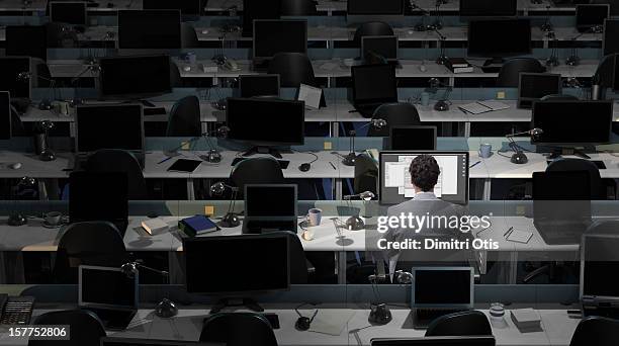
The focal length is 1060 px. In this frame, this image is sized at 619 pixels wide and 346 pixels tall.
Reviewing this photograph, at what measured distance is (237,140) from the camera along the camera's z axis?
28.0 ft

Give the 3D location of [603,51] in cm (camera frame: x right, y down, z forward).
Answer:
(300, -125, 1087)

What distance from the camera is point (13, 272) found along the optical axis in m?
7.11

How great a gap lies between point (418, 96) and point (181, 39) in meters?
2.80

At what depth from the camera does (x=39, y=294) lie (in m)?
6.10

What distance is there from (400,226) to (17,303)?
2.41 meters

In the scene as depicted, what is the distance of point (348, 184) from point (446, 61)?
8.66ft

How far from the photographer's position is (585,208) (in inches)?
278

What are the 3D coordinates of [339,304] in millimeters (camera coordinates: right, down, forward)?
(171, 752, 6102)

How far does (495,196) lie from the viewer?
9.02 meters

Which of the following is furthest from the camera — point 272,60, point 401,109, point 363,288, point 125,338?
point 272,60

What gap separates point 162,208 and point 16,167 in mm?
1616

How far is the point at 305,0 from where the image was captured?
1223cm

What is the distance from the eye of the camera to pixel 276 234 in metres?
5.98

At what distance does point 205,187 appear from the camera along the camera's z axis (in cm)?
859

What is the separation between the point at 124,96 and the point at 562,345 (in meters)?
5.28

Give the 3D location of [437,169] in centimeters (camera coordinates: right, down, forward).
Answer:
(82, -2, 684)

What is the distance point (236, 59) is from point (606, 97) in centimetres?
373

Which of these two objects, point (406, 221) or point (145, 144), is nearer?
point (406, 221)

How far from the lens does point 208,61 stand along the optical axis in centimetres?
1090

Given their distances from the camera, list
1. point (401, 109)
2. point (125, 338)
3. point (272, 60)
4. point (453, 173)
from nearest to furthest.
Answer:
point (125, 338)
point (453, 173)
point (401, 109)
point (272, 60)

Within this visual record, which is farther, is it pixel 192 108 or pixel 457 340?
pixel 192 108

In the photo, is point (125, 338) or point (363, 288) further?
point (363, 288)
